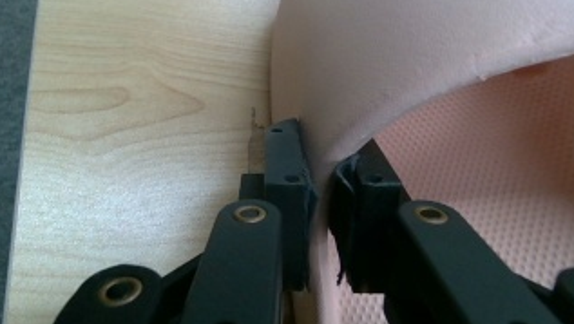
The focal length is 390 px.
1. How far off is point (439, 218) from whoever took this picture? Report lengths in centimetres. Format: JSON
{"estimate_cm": 7.4}
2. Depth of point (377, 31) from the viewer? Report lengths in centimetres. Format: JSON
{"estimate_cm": 8.7}
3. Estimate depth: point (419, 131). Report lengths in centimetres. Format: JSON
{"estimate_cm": 16.4}
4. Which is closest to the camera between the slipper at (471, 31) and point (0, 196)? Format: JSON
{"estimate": "slipper at (471, 31)"}
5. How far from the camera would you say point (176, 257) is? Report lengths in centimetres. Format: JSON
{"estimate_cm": 12.2}
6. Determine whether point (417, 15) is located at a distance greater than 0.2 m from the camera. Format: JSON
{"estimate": false}
